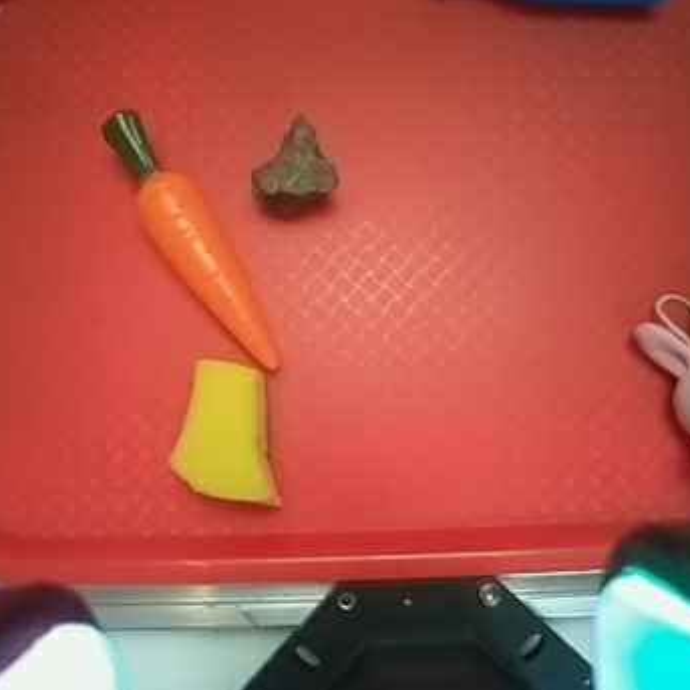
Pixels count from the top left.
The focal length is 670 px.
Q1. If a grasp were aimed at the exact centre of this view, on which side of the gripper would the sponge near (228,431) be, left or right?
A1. Left.

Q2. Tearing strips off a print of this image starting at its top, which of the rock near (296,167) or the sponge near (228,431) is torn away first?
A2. The rock.

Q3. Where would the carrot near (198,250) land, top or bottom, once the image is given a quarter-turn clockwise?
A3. Top.

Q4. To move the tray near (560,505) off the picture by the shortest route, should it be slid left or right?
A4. Right.

